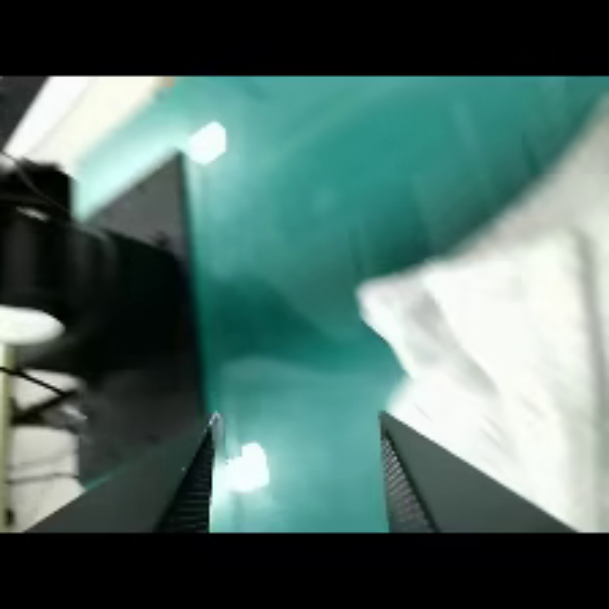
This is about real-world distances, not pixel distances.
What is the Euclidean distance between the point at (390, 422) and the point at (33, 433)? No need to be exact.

about 23 inches

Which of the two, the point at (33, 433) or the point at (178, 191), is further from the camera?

the point at (33, 433)

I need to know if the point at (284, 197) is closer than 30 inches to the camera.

yes

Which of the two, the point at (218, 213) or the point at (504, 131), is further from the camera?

the point at (218, 213)

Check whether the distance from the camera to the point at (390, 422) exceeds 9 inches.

no

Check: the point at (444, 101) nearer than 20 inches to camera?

yes

